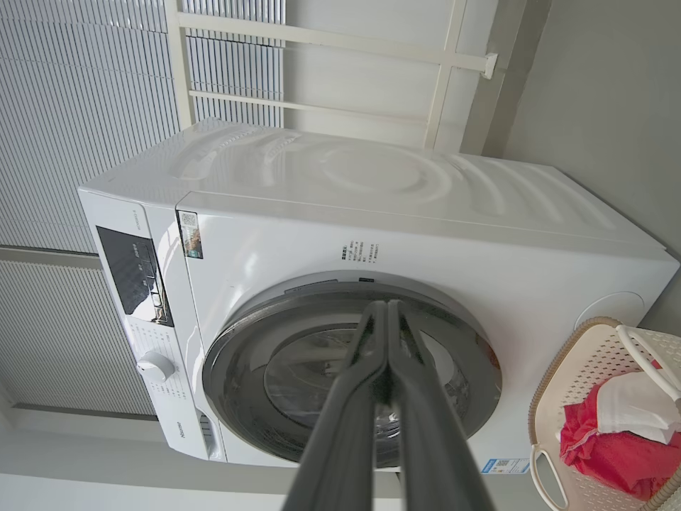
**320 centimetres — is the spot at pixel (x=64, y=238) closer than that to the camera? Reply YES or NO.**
YES

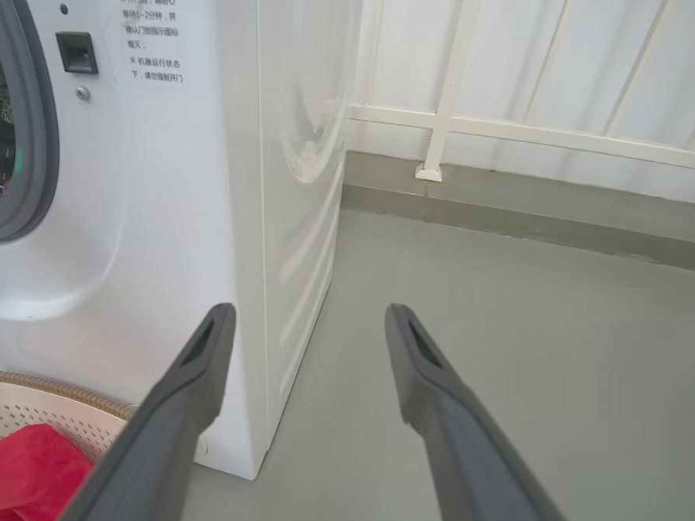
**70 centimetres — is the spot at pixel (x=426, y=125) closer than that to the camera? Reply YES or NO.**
NO

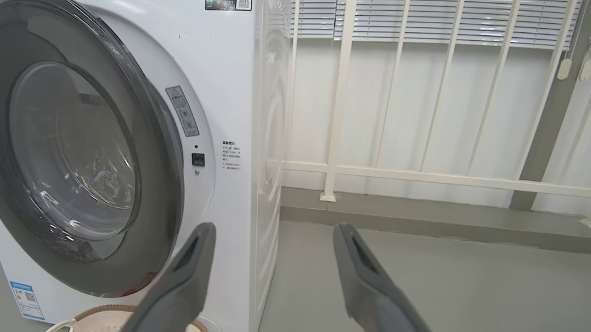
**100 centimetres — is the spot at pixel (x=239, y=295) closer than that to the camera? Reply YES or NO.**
YES

